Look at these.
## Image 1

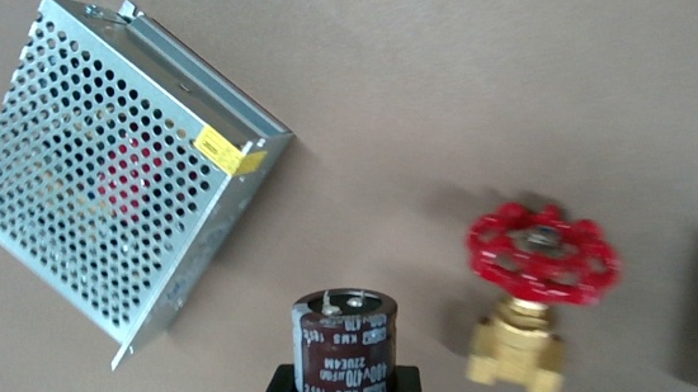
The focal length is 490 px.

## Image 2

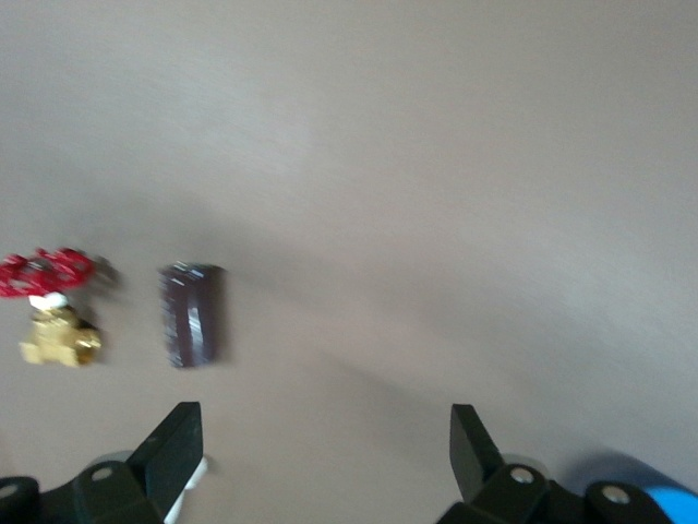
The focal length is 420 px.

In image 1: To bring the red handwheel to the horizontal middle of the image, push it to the left.
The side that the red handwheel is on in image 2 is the left.
